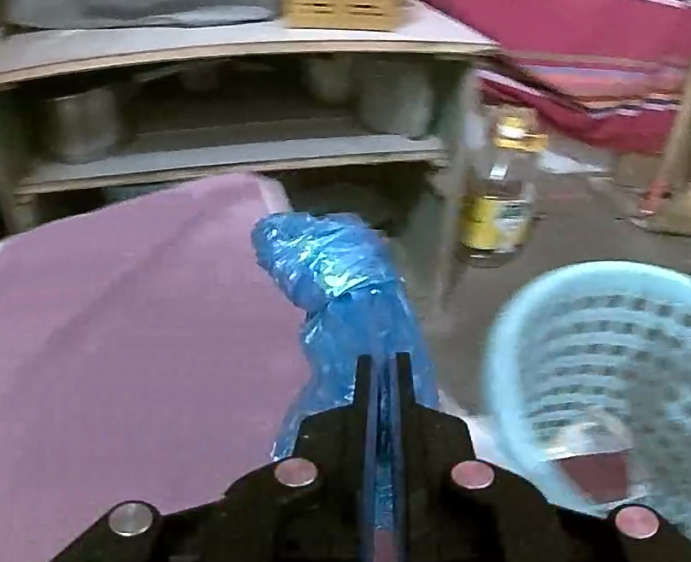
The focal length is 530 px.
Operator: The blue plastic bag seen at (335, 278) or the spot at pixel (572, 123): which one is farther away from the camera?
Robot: the spot at pixel (572, 123)
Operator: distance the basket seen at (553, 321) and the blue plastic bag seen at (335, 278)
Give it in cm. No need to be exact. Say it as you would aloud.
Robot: twenty-four centimetres
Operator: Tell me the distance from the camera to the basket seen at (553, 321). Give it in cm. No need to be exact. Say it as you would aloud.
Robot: thirty-six centimetres
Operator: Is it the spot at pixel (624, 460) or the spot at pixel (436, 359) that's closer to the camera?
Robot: the spot at pixel (624, 460)
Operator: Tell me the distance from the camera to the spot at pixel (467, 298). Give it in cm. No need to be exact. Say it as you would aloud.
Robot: one hundred nine centimetres
